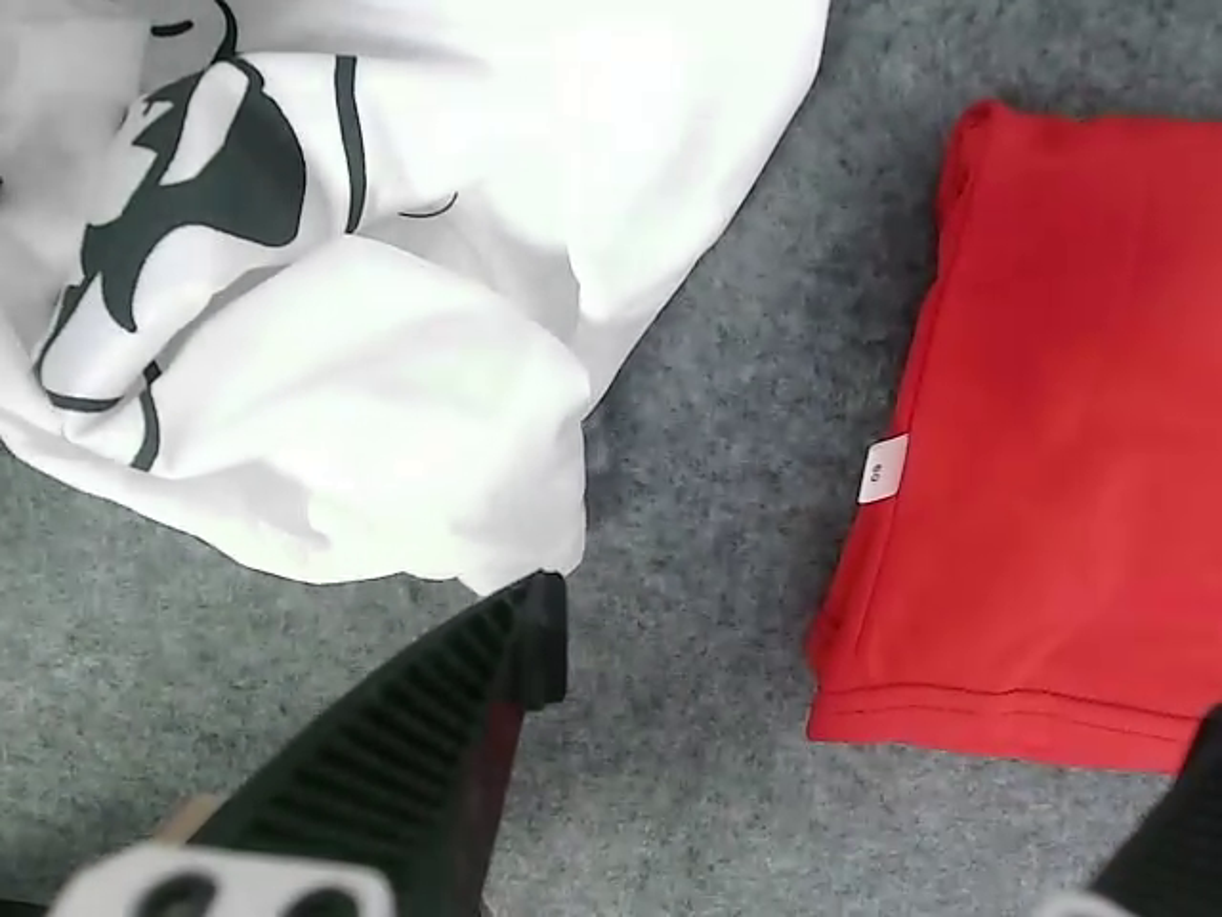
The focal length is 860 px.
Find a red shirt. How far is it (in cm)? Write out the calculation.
Location: (1070, 423)
Edges: (1006, 757), (1065, 120)
Apparent size = sqrt((1065 - 1006)^2 + (757 - 120)^2) = 640 px
Physical size: about 16.7 cm
Distance from the camera = focal length * physical size / apparent size = 860 * 16.7 / 640 = 22.4 cm
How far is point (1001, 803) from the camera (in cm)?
27.5
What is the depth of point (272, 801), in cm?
8.3
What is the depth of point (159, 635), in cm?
23.9
